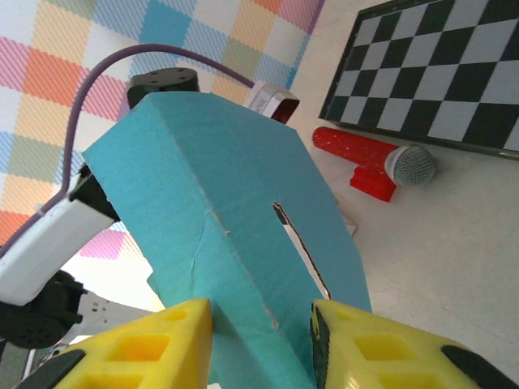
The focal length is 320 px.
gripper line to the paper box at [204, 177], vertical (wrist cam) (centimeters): up: 3.4
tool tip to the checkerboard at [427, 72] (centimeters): 37.9
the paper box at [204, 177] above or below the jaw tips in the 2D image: above
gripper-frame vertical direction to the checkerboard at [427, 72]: up
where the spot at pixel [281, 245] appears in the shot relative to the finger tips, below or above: above
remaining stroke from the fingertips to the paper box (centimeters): 2.3
